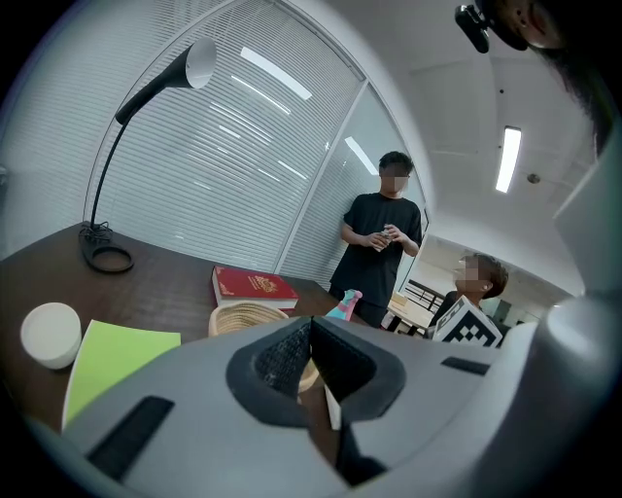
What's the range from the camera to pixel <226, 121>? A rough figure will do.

~48 centimetres

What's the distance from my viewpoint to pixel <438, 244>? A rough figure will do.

~281 centimetres

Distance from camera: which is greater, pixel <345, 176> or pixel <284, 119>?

pixel <345, 176>

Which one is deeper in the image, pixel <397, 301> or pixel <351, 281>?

pixel <397, 301>

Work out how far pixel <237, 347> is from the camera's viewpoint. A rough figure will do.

~6 centimetres

